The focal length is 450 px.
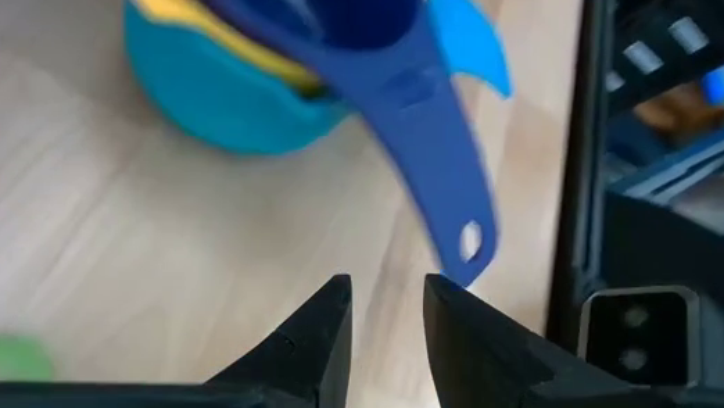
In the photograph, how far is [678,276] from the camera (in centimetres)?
49.0

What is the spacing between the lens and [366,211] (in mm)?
181

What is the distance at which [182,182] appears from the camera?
0.477 feet

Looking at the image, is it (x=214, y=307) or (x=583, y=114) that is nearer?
(x=214, y=307)

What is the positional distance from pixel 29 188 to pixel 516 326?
0.429 ft

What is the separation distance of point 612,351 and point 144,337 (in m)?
0.183

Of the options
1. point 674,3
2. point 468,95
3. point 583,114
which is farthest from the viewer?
point 674,3

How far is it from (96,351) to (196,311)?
0.029 m

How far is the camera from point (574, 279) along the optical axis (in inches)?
9.04

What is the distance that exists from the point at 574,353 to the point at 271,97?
6.88 inches

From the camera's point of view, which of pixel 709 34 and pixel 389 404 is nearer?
pixel 389 404

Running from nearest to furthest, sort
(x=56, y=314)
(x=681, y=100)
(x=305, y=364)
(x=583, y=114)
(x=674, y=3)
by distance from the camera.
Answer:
(x=305, y=364) → (x=56, y=314) → (x=583, y=114) → (x=674, y=3) → (x=681, y=100)

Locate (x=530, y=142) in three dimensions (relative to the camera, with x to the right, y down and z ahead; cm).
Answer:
(9.3, -3.4, 25.4)

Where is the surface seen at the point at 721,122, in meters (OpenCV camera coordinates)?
(0.621, -0.140, 0.798)

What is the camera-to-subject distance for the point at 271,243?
155mm

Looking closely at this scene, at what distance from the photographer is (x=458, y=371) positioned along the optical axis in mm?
81

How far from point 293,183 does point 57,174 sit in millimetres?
75

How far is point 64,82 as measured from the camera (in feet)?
0.442

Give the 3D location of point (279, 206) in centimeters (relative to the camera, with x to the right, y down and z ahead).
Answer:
(-3.0, 0.1, 16.1)

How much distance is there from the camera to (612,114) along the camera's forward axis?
60.2 centimetres

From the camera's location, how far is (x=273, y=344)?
68 mm

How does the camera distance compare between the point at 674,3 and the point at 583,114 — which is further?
the point at 674,3

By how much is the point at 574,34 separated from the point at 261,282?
0.289 metres
